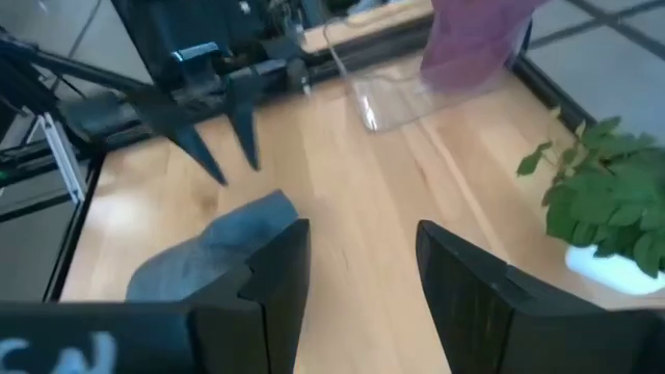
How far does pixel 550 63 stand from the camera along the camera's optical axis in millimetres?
1687

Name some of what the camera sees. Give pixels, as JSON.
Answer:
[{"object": "cap", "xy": [213, 255]}]

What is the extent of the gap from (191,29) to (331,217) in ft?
0.88

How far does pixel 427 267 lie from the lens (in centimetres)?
9.9

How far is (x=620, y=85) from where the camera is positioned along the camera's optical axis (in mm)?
1502

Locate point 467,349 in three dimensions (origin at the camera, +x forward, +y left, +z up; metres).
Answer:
(0.077, -0.031, -0.037)

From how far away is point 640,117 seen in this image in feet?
4.54

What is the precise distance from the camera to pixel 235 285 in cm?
6.5

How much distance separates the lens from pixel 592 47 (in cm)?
168.6

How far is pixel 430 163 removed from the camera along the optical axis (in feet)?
1.47

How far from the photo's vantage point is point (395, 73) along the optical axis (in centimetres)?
57.6

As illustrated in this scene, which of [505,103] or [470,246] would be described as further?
[505,103]

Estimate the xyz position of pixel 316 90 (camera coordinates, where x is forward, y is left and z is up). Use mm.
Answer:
(603, 27, 171)

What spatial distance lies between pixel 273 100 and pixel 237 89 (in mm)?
349

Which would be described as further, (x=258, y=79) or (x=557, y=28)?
(x=557, y=28)

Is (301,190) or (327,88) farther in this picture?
(327,88)

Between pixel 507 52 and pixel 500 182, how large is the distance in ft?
0.61

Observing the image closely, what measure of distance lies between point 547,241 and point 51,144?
0.75 metres
